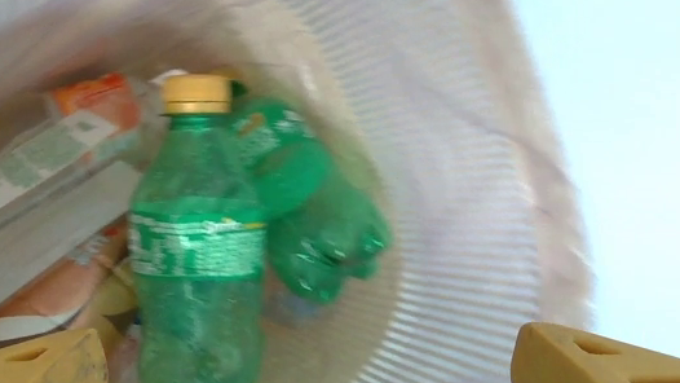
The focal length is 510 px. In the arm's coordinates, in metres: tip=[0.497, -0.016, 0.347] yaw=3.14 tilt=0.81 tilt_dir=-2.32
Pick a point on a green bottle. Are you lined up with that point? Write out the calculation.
Green bottle: at (327, 232)
Spot straight below the gripper: (92, 275)
Gap right in the picture ≈ 0.092 m
Gap up in the picture ≈ 0.018 m
Picture right, in the arm's axes = (cos(yaw), sin(yaw)) = (cos(3.14), sin(3.14)) = (-1.000, 0.002)
Picture up, in the arm's axes = (-sin(yaw), cos(yaw)) = (-0.002, -1.000)
Move = gap right × picture right + gap up × picture up = 0.092 × (-1.000, 0.002) + 0.018 × (-0.002, -1.000) = (-0.092, -0.018) m
Goal = tip + move = (0.497, -0.016) + (-0.092, -0.018) = (0.405, -0.034) m
Length of the move = √((-0.092)² + (-0.018)²) = 0.094 m
Lined up (within 0.02 m)? 0.094 ≥ 0.02, so no
